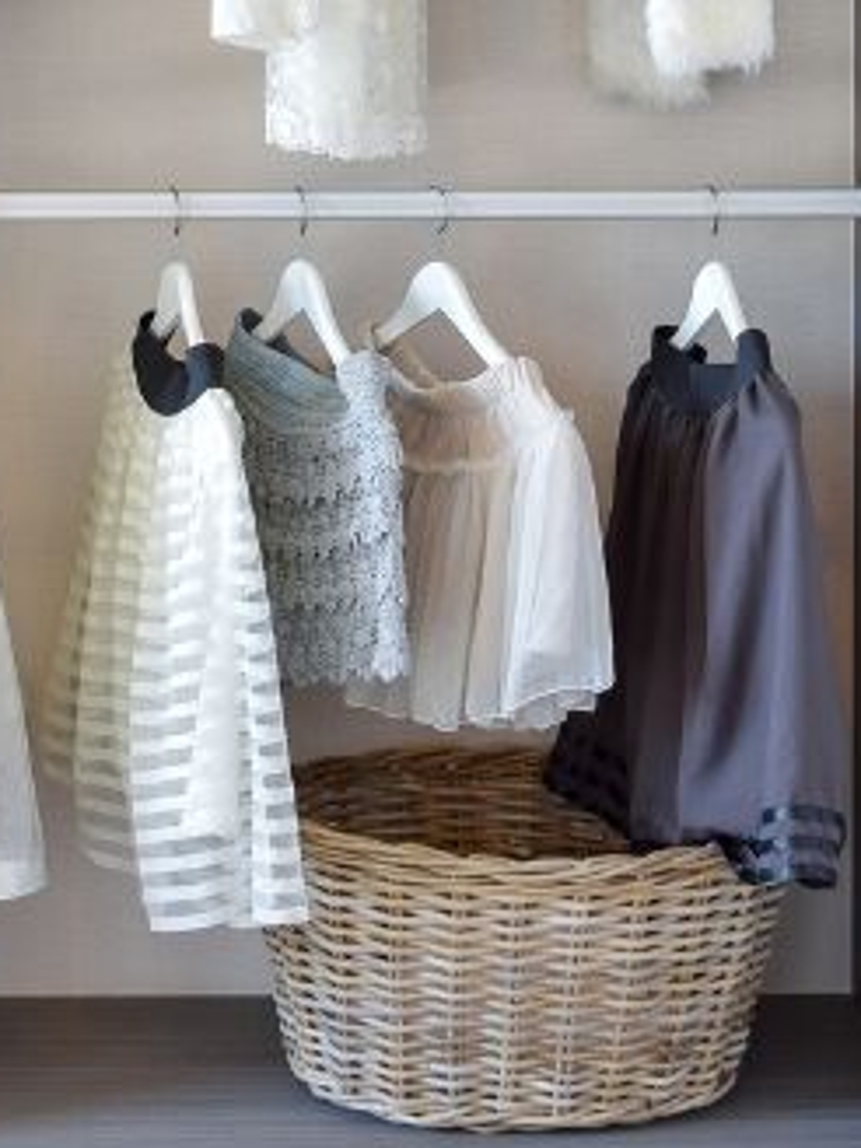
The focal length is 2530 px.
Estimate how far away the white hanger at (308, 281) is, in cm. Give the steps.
Opposite edges: (292, 193), (336, 369)
Physical size ≈ 17.7 cm
Size in the image = √((336 − 292)² + (369 − 193)²) = 181 px
Depth = focal length × physical size ÷ size in the image = 2530 × 17.7 ÷ 181 = 247.4 cm
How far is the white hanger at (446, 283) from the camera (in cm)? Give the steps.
Opposite edges: (432, 188), (492, 368)
Physical size ≈ 18.2 cm
Size in the image = √((492 − 432)² + (368 − 188)²) = 190 px
Depth = focal length × physical size ÷ size in the image = 2530 × 18.2 ÷ 190 = 242.3 cm
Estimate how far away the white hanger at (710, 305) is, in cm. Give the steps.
Opposite edges: (722, 262), (674, 347)
Physical size ≈ 9.3 cm
Size in the image = √((722 − 674)² + (347 − 262)²) = 98 px
Depth = focal length × physical size ÷ size in the image = 2530 × 9.3 ÷ 98 = 240.1 cm
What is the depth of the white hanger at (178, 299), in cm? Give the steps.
Opposite edges: (170, 262), (187, 348)
Physical size ≈ 8.6 cm
Size in the image = √((187 − 170)² + (348 − 262)²) = 88 px
Depth = focal length × physical size ÷ size in the image = 2530 × 8.6 ÷ 88 = 247.2 cm
